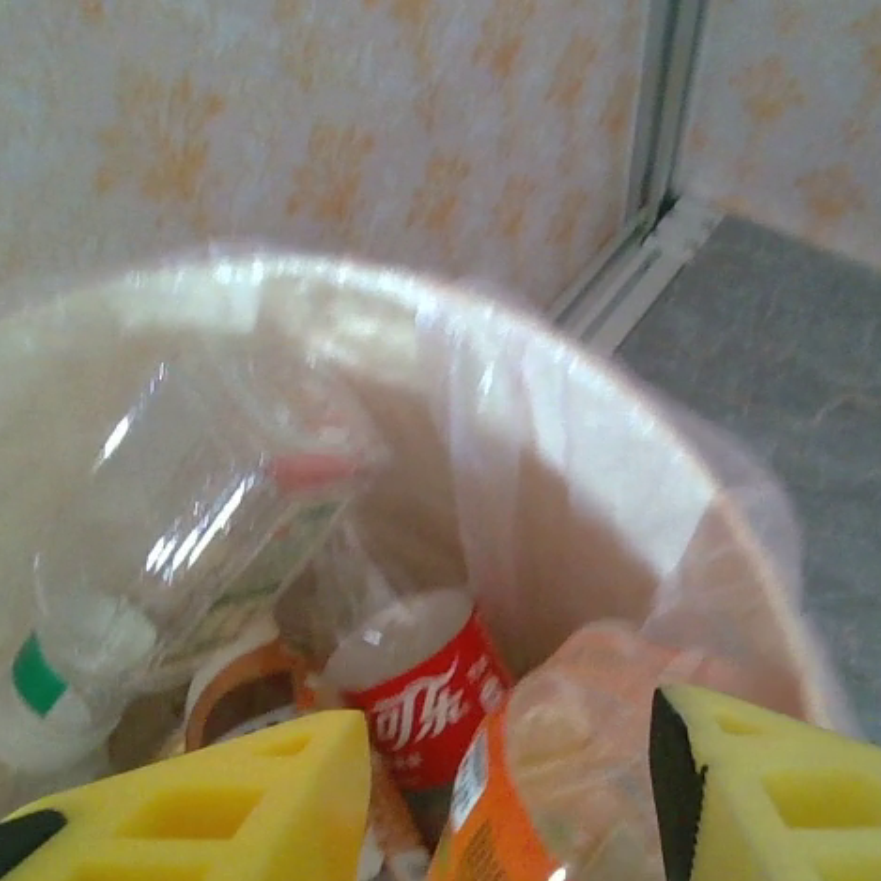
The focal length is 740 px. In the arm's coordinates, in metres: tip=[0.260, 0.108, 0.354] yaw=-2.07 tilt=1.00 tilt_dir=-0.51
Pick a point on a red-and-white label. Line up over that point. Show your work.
Red-and-white label: pixel (425, 712)
Spot straight below the gripper: (514, 863)
Gap right in the picture ≈ -0.028 m
Gap up in the picture ≈ 0.035 m
Picture right, in the arm's axes = (cos(yaw), sin(yaw)) = (cos(-2.07), sin(-2.07)) = (-0.479, -0.878)
Picture up, in the arm's axes = (-sin(yaw), cos(yaw)) = (0.878, -0.479)
Move = gap right × picture right + gap up × picture up = -0.028 × (-0.479, -0.878) + 0.035 × (0.878, -0.479) = (0.044, 0.008) m
New position = tip + move = (0.260, 0.108) + (0.044, 0.008) = (0.304, 0.116) m
Distance to move = √(0.044² + 0.008²) = 0.045 m
Lined up to begin with (within 0.02 m)? 0.045 ≥ 0.02, so no
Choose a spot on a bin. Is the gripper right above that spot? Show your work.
Bin: pixel (538, 479)
Spot straight below the gripper: (514, 863)
Gap right in the picture ≈ 0.009 m
Gap up in the picture ≈ 0.092 m
Picture right, in the arm's axes = (cos(yaw), sin(yaw)) = (cos(-2.07), sin(-2.07)) = (-0.479, -0.878)
Picture up, in the arm's axes = (-sin(yaw), cos(yaw)) = (0.878, -0.479)
Move = gap right × picture right + gap up × picture up = 0.009 × (-0.479, -0.878) + 0.092 × (0.878, -0.479) = (0.076, -0.052) m
New position = tip + move = (0.260, 0.108) + (0.076, -0.052) = (0.336, 0.056) m
Distance to move = √(0.076² + (-0.052)²) = 0.092 m
Lined up (within 0.02 m)? 0.092 ≥ 0.02, so no
